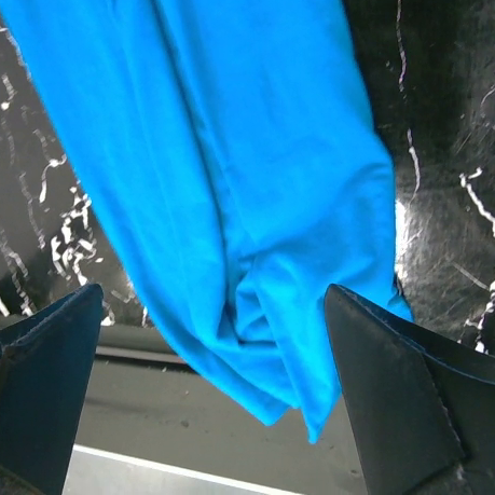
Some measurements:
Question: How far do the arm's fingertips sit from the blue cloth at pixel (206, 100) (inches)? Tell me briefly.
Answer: The fingertips are 6.2 inches from the blue cloth.

